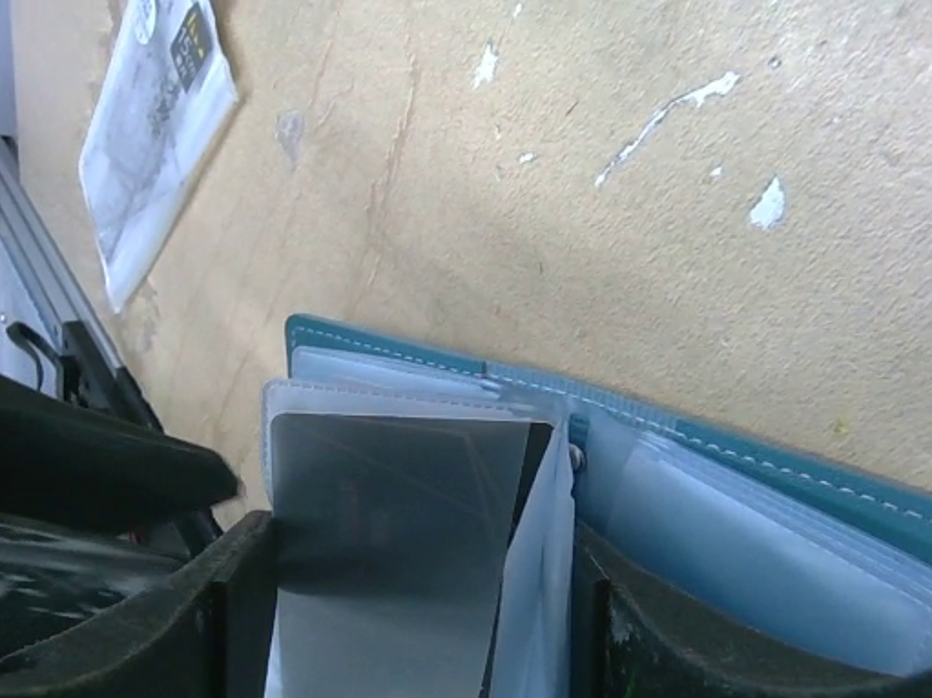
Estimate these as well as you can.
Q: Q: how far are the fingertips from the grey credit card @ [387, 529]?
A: 0.5 in.
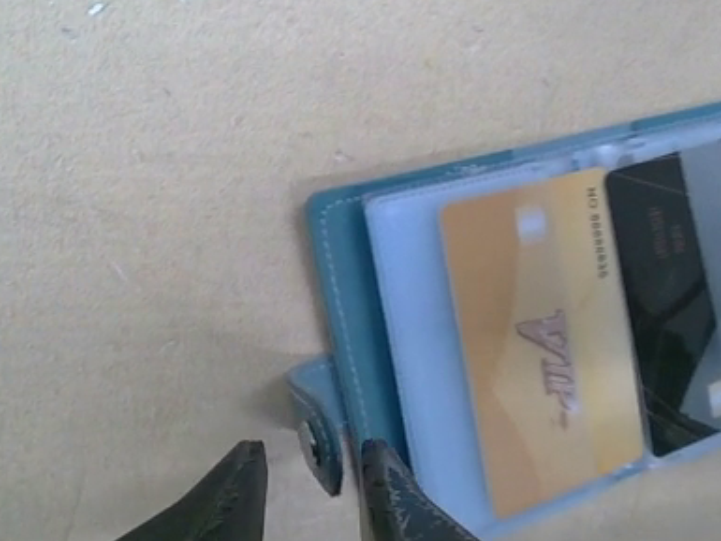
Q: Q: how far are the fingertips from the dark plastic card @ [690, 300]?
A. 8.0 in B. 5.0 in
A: B
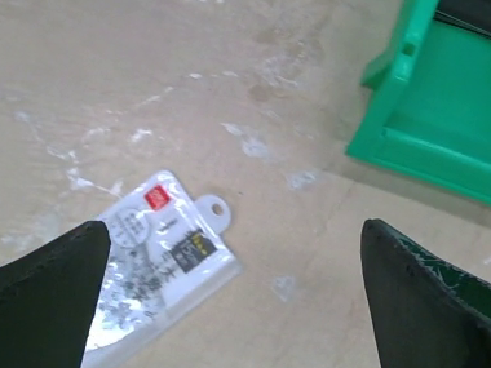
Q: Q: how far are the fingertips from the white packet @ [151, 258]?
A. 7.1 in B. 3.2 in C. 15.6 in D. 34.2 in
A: A
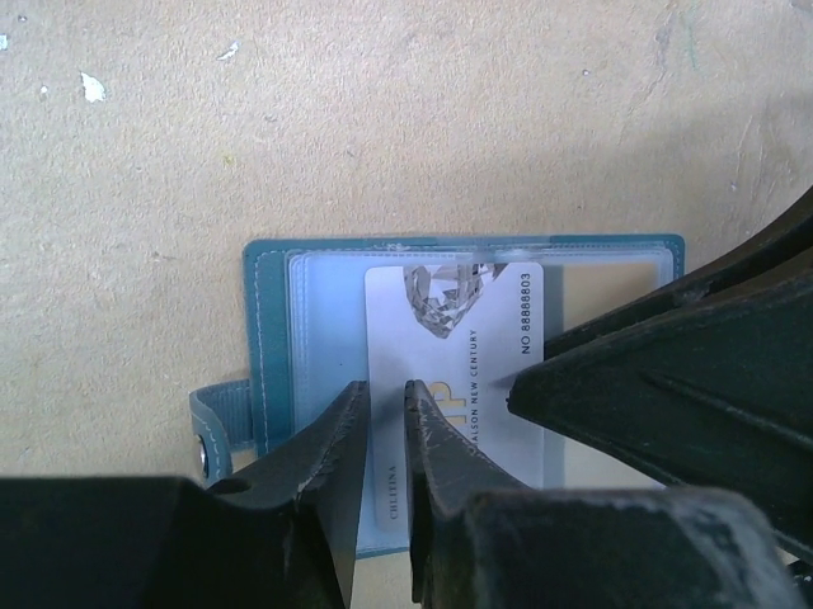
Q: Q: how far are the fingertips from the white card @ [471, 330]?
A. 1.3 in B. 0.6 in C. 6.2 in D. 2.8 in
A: A
